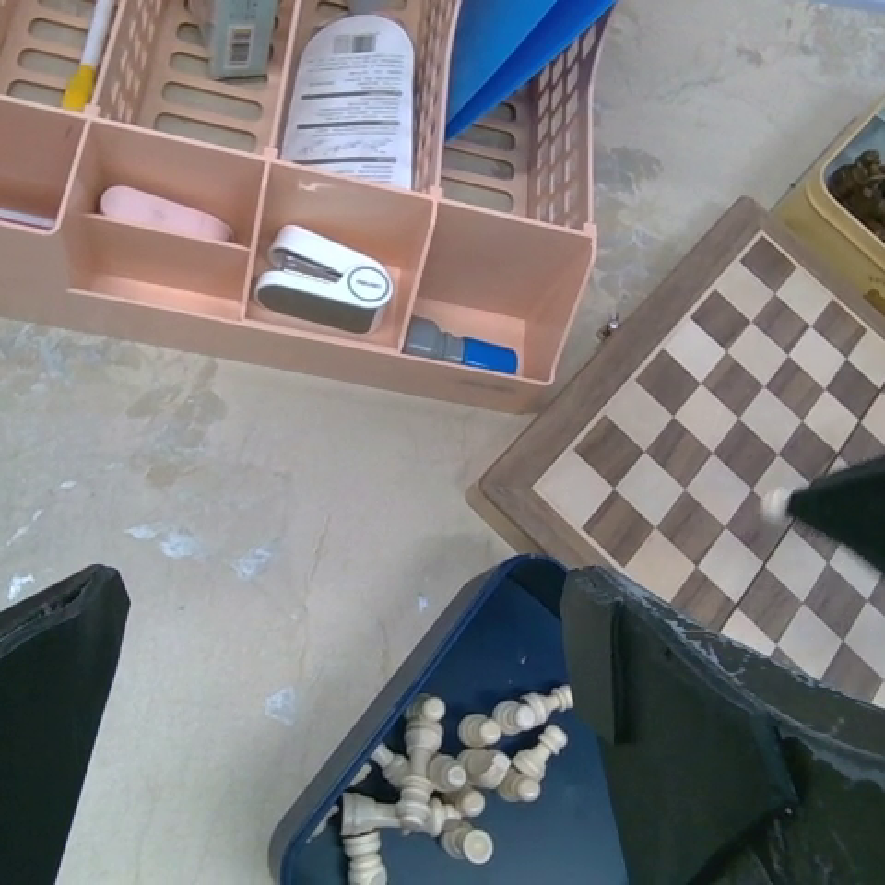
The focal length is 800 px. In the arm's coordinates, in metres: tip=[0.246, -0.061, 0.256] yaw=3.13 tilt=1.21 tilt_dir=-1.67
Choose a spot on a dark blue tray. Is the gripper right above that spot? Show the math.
Dark blue tray: at (483, 659)
Going straight down, the gripper lands at: (257, 688)
Error right in the picture ≈ 0.112 m
Error up in the picture ≈ 0.017 m
Picture right, in the arm's axes = (cos(yaw), sin(yaw)) = (cos(3.13), sin(3.13)) = (-1.000, 0.012)
Picture up, in the arm's axes = (-sin(yaw), cos(yaw)) = (-0.012, -1.000)
Move = error right × picture right + error up × picture up = 0.112 × (-1.000, 0.012) + 0.017 × (-0.012, -1.000) = (-0.112, -0.016) m
New position = tip + move = (0.246, -0.061) + (-0.112, -0.016) = (0.134, -0.077) m
Distance to move = √((-0.112)² + (-0.016)²) = 0.113 m
Lined up (within 0.02 m)? 0.113 ≥ 0.02, so no
